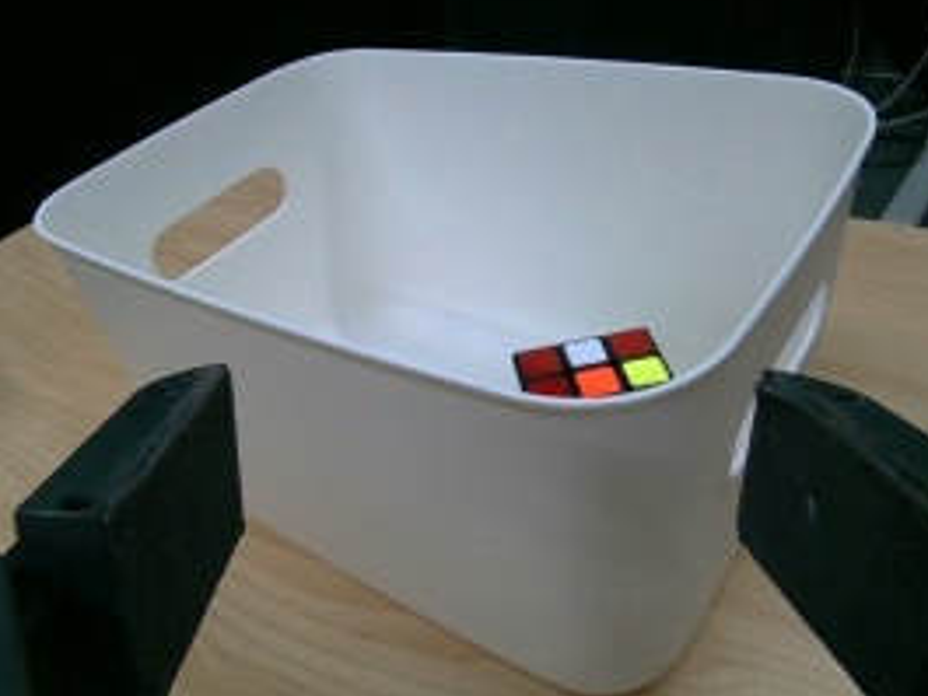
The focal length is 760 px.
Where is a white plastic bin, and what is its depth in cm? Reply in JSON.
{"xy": [537, 201], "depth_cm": 35.3}
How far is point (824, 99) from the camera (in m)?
0.25
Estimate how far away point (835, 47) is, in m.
1.88
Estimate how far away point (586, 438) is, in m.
0.16
